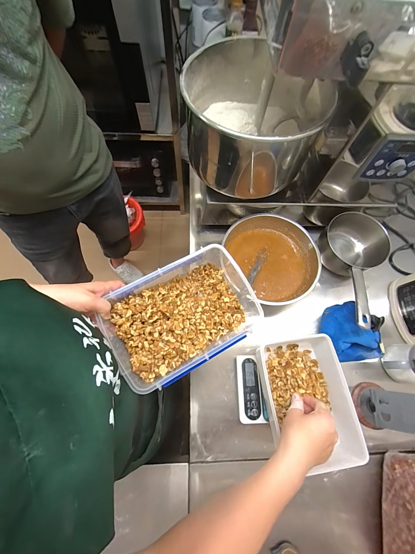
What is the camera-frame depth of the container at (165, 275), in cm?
41.8
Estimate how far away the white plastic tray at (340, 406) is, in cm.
45.4
